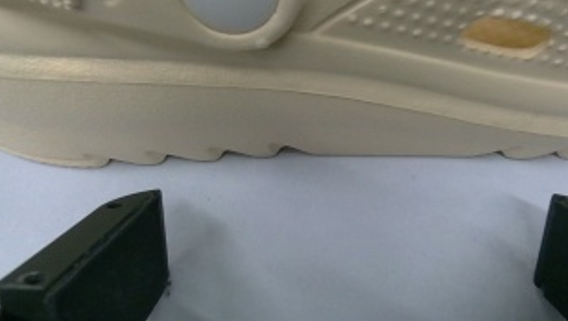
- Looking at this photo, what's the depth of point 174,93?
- About 10.5 cm from the camera.
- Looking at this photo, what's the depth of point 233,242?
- About 12.4 cm from the camera.
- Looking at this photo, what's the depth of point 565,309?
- About 8.0 cm from the camera.
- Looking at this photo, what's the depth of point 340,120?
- About 11.4 cm from the camera.
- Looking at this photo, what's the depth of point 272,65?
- About 9.6 cm from the camera.
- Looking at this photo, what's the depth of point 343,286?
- About 11.5 cm from the camera.
